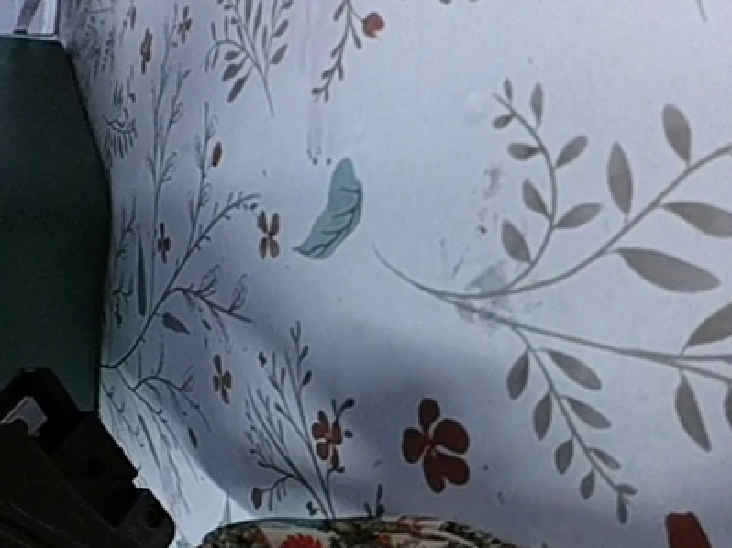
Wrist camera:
1. the spot at [222, 182] further from lens than the spot at [487, 297]
yes
2. camera to the spot at [6, 389] distance pls
Measure in cm.
16.0 cm, roughly.
3. Which is nearest the camera out of the spot at [635, 339] and the spot at [334, 123]?
Closer: the spot at [635, 339]
4. I want the depth gap: how far behind the spot at [419, 431] is the spot at [232, 107] in cm?
The spot at [232, 107] is 5.4 cm farther back.
5. what's the real distance the spot at [635, 339] to the spot at [222, 182]
Measure in cm.
I get 12.5 cm.
